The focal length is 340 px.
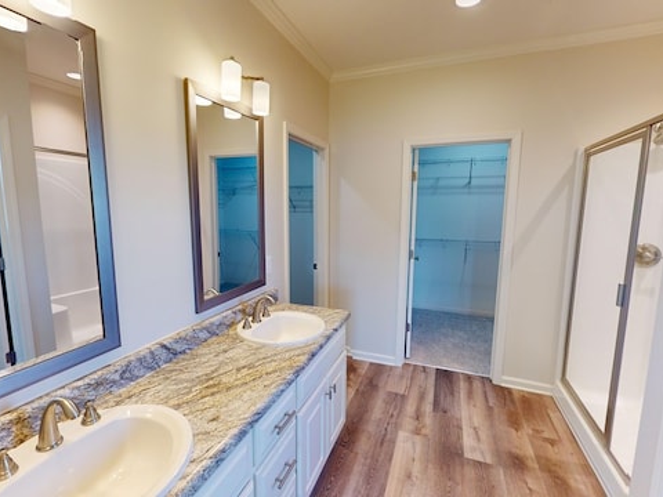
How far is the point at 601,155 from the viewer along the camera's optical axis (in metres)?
2.41

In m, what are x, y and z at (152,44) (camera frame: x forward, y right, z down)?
(1.33, -0.71, -0.80)

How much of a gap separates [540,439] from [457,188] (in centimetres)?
317

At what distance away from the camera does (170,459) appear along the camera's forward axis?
35.6 inches

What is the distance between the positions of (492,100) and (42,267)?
298 cm

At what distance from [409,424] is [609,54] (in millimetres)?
2883

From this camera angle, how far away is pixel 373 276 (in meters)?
3.19

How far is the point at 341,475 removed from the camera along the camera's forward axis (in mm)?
1947

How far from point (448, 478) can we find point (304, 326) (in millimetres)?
1156

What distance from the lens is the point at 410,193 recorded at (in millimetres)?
3020

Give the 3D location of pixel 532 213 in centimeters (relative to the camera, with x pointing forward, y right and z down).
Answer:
(272, 154, -27)

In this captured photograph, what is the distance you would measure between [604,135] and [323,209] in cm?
213

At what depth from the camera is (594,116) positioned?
2514 millimetres

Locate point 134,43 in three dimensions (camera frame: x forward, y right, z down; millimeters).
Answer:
(1250, -736, -763)

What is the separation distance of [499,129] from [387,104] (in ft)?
2.99

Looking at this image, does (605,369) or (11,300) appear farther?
(605,369)

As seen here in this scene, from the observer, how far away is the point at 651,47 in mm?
2344

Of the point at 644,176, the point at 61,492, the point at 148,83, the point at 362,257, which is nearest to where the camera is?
the point at 61,492

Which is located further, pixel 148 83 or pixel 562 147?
pixel 562 147

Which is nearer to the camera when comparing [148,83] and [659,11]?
[148,83]

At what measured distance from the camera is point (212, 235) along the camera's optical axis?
1.74m

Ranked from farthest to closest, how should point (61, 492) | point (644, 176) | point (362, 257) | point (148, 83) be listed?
point (362, 257) > point (644, 176) > point (148, 83) > point (61, 492)

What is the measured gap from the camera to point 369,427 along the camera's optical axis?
7.76ft
